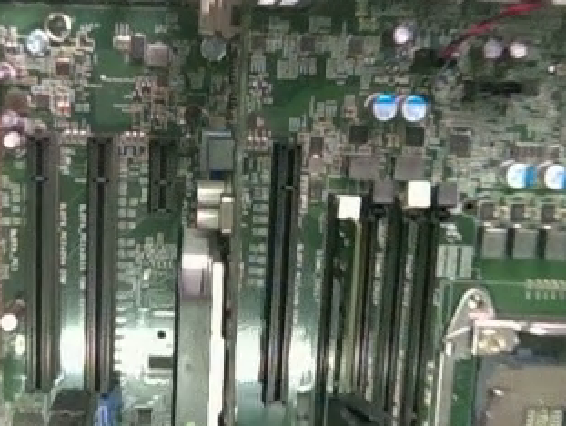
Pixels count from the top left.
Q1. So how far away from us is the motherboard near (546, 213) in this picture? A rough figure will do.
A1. 25 cm.

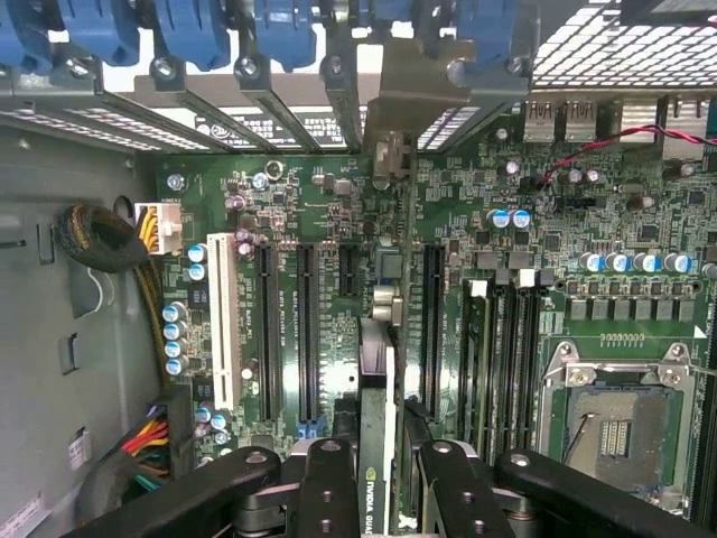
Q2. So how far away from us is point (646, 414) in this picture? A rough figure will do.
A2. 22 cm.

